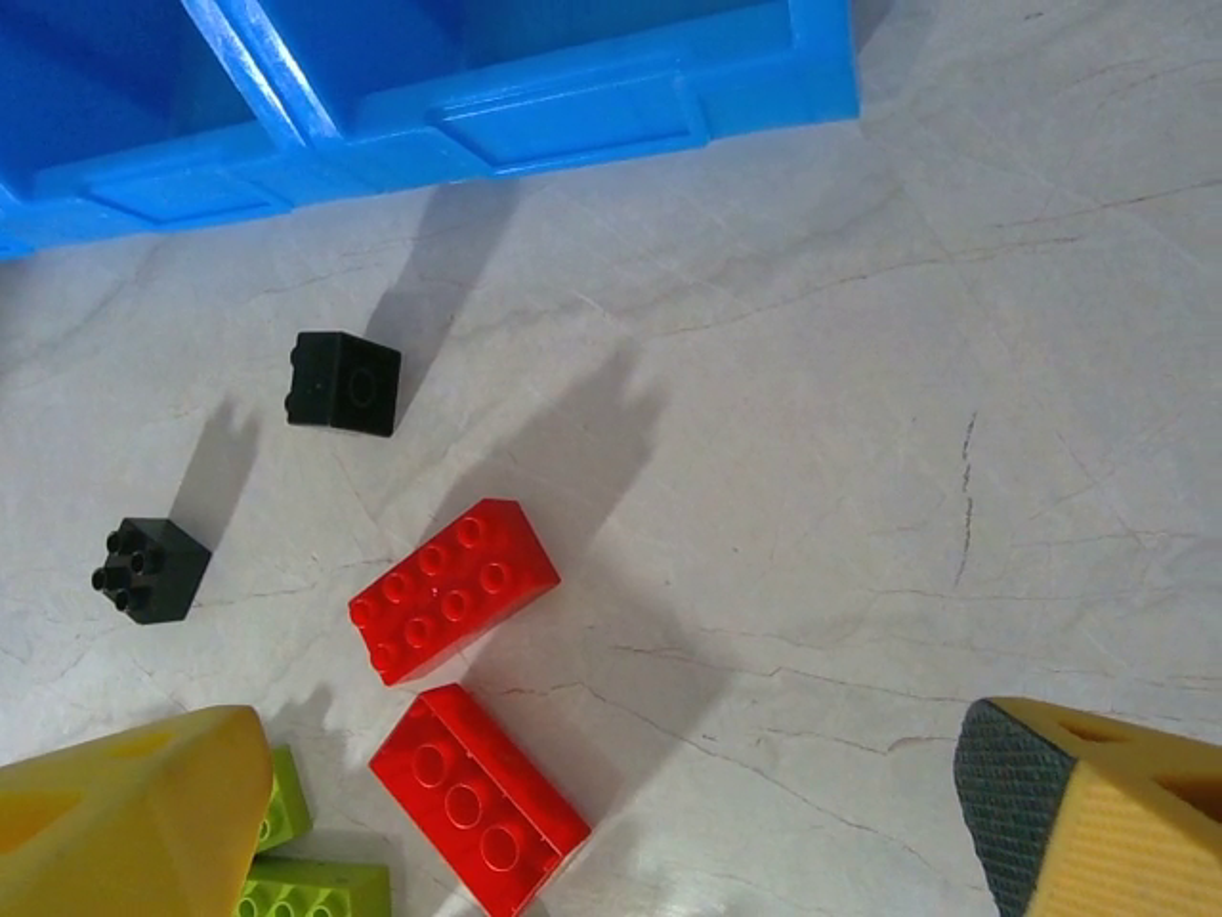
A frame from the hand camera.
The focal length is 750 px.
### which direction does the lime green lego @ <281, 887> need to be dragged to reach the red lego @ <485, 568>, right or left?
Right

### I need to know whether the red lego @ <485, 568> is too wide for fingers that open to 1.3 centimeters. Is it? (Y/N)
Y

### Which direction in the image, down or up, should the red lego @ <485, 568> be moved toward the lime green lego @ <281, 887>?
Down

